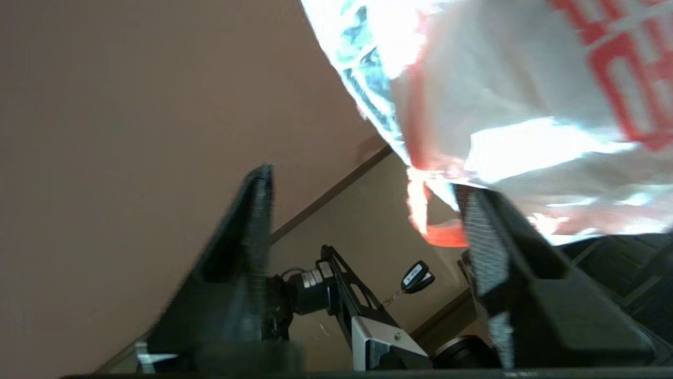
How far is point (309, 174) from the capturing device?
826mm

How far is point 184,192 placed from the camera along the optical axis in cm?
75.4

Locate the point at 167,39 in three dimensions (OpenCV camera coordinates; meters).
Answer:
(-0.313, -0.281, 0.620)

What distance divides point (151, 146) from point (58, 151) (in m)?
0.16

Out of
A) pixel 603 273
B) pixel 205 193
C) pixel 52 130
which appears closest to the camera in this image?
pixel 603 273

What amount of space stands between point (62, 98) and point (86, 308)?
49.7 cm

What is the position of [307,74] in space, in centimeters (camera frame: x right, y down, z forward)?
(-6.5, -25.1, 72.3)

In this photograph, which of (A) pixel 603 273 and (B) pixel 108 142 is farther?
(B) pixel 108 142

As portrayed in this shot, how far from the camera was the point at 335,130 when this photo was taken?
0.79 meters

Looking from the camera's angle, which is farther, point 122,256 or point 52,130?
point 122,256

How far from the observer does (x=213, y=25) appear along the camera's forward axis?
0.64 metres

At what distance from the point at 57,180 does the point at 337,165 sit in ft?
1.89

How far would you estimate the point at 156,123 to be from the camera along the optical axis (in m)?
0.66

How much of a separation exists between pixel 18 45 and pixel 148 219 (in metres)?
0.38

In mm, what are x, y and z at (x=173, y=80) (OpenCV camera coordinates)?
(-313, -212, 642)

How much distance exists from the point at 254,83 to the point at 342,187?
12.91 inches

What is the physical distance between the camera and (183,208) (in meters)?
0.77

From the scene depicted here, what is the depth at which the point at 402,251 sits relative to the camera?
1027mm

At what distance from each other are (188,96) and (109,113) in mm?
143

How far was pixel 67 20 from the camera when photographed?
22.27 inches

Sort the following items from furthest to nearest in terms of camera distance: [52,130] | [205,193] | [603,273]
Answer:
[205,193], [52,130], [603,273]

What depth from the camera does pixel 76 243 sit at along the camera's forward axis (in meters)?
0.73

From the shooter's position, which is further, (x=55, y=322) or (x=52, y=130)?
(x=55, y=322)
